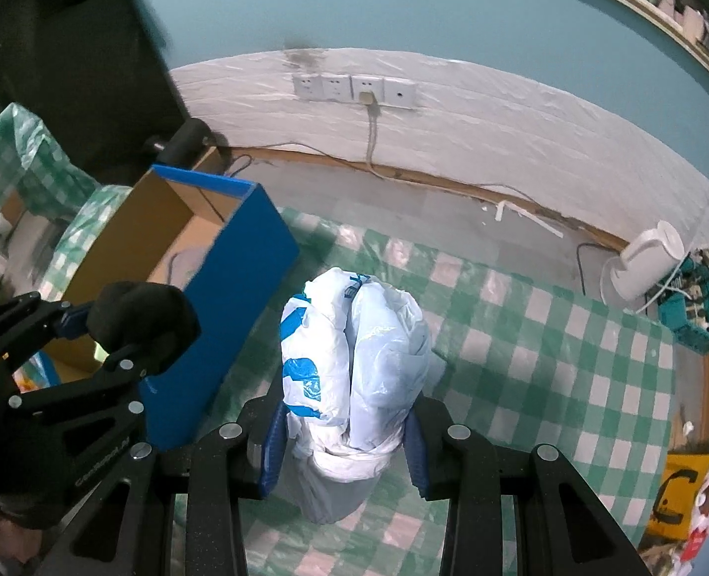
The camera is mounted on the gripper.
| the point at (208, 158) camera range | 91.6 cm |
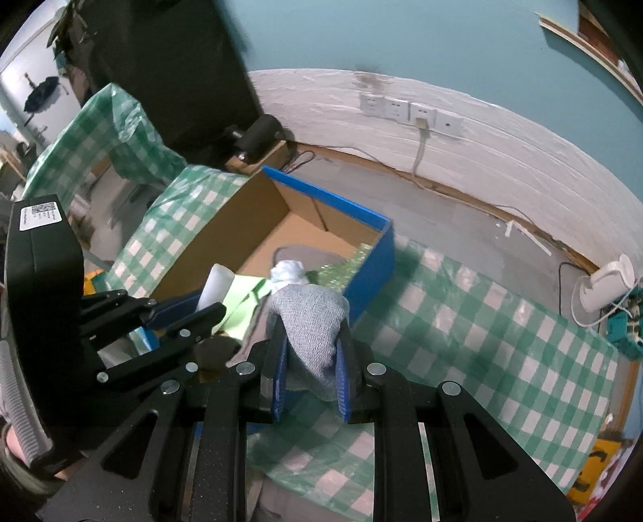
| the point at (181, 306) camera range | 16.4 cm |
